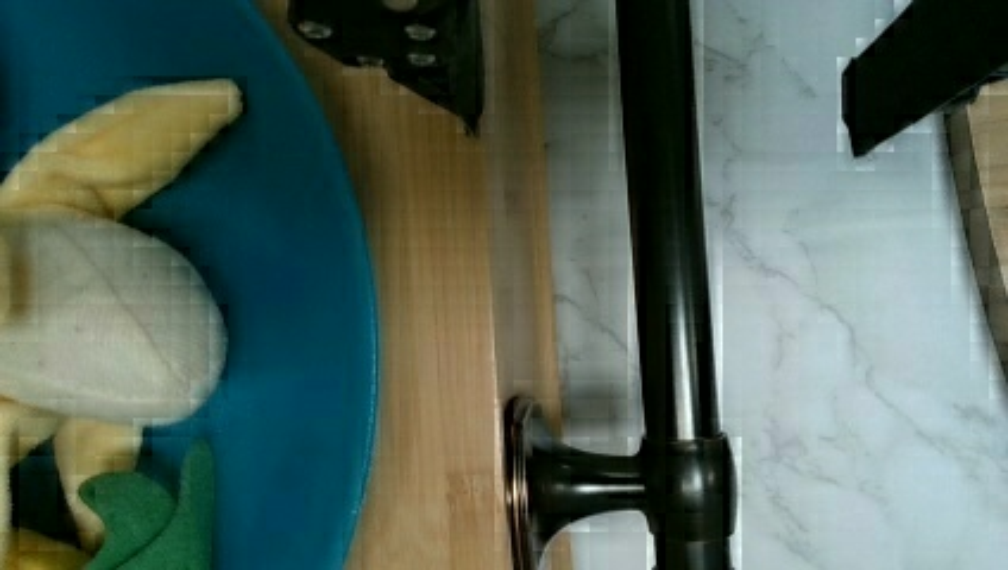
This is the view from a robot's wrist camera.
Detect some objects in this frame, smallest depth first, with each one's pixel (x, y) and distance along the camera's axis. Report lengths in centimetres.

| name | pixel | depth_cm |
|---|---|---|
| white plush toy | [108, 333] | 13.6 |
| green felt piece | [134, 509] | 16.4 |
| green felt piece | [184, 542] | 16.7 |
| yellow plush banana | [129, 148] | 16.9 |
| blue plate | [267, 212] | 17.6 |
| black metal rail | [681, 478] | 20.8 |

